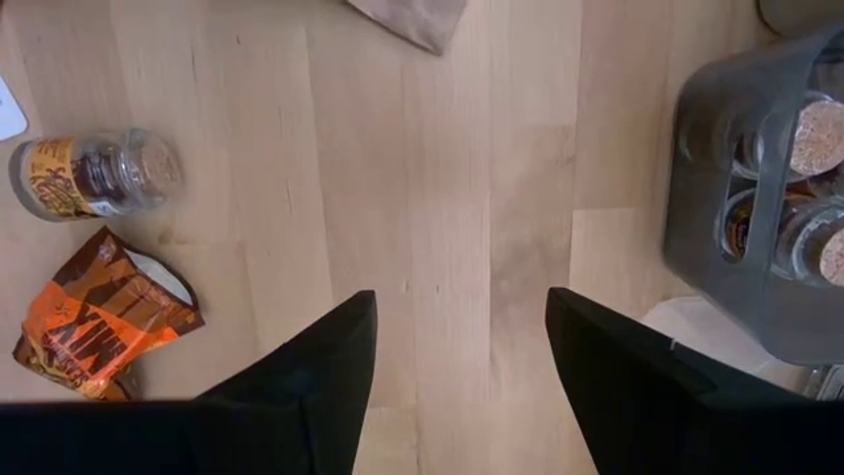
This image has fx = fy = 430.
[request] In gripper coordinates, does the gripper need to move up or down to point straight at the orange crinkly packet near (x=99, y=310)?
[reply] down
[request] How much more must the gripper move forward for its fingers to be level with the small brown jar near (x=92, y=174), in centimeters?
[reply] 9.3 cm
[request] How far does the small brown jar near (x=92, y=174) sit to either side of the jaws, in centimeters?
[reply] left: 15.9 cm
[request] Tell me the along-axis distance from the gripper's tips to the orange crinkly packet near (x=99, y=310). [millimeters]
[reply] 96 mm
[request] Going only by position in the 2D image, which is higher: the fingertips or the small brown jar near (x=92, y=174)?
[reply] the small brown jar near (x=92, y=174)
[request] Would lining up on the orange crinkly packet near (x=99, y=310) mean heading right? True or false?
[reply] false
